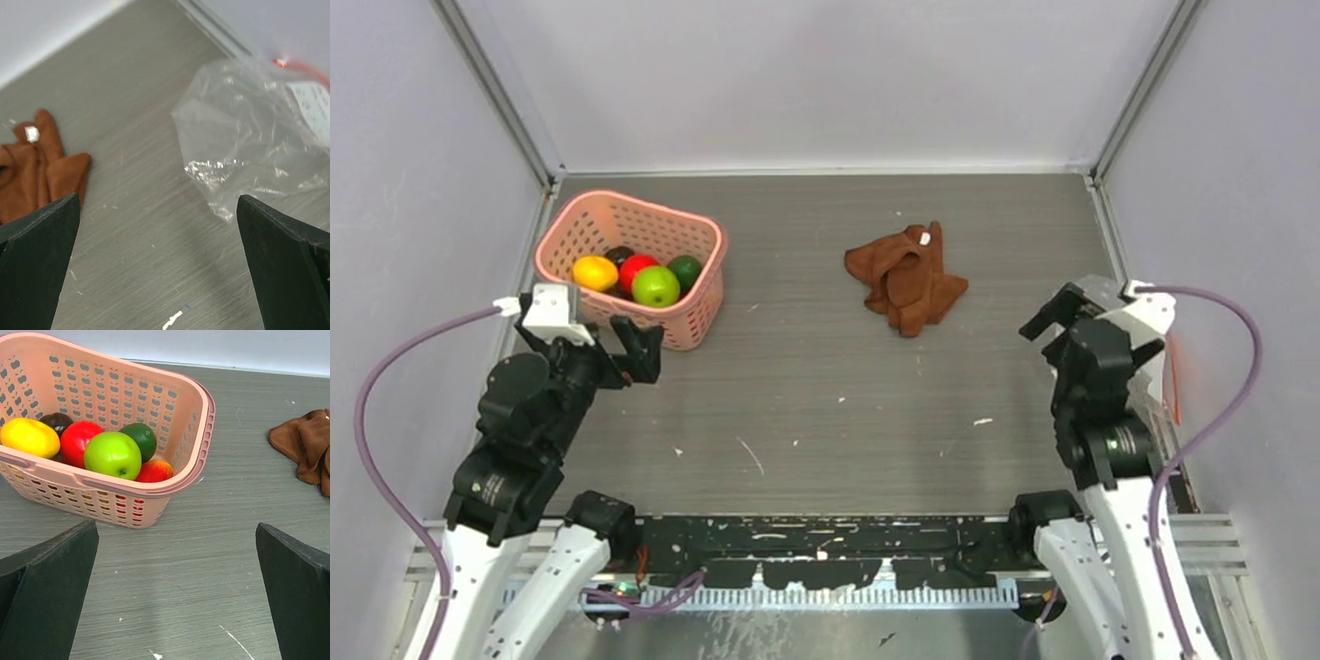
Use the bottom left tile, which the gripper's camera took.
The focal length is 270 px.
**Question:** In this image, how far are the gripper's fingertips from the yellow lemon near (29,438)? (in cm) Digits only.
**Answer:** 31.0

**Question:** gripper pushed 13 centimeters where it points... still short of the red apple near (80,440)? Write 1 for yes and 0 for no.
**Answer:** 1

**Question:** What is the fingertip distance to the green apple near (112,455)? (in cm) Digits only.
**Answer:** 22.9

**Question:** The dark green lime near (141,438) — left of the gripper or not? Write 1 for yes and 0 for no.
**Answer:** 1

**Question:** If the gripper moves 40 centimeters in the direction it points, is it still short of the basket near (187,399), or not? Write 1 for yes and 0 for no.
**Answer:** 0

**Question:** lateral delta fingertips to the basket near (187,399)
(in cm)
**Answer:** 1.1 right

